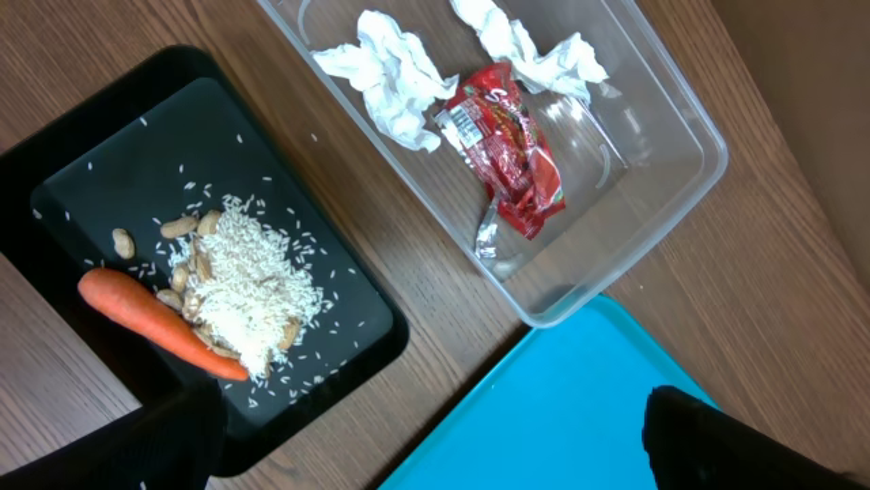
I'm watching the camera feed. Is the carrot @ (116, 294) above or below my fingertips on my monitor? Above.
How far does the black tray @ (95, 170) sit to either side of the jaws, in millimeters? 253 mm left.
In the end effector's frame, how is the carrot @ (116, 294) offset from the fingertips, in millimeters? 226 mm left / 94 mm down / 190 mm forward.
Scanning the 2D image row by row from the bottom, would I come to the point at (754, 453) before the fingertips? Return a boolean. True.
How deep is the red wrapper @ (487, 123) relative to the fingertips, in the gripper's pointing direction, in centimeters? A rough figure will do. 28 cm.
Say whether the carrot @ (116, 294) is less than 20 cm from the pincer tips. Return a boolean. False
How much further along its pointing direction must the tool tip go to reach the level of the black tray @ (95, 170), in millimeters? 243 mm.
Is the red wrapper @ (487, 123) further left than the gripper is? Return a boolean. False
